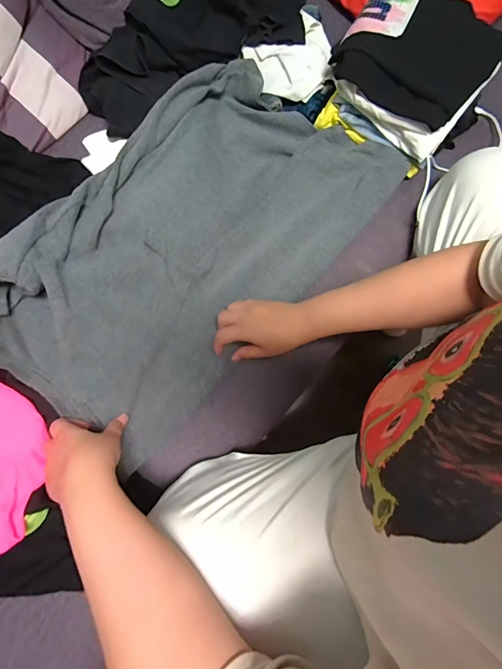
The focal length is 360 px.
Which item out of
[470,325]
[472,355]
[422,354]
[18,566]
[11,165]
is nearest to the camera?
[472,355]

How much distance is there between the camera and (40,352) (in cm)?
52.6

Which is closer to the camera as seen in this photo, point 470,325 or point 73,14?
point 470,325

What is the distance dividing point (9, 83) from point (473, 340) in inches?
30.83

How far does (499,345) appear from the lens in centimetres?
27.6

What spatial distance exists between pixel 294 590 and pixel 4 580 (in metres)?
0.36

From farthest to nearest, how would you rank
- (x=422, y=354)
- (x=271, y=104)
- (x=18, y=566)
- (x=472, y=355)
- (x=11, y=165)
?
(x=271, y=104) > (x=11, y=165) > (x=18, y=566) > (x=422, y=354) > (x=472, y=355)

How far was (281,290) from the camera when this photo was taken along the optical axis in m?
0.59

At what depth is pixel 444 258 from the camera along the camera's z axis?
15.94 inches

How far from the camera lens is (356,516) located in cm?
34.9

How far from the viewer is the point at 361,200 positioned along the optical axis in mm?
612

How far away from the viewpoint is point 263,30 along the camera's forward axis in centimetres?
62.5

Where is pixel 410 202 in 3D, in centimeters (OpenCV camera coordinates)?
(29.7, -25.0, 62.4)

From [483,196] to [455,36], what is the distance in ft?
1.00

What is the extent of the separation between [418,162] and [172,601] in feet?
2.27

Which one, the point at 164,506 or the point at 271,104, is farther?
the point at 271,104

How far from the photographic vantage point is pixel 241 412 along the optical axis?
555 millimetres

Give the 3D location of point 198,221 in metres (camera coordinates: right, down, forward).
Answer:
(-0.086, -0.195, 0.583)

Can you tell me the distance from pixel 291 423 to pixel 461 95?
0.84 metres

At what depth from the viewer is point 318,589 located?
0.37m

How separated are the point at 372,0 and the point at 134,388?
77.8cm

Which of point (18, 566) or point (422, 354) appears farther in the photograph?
point (18, 566)

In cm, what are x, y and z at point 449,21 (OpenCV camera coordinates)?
(33.9, -53.6, 53.3)
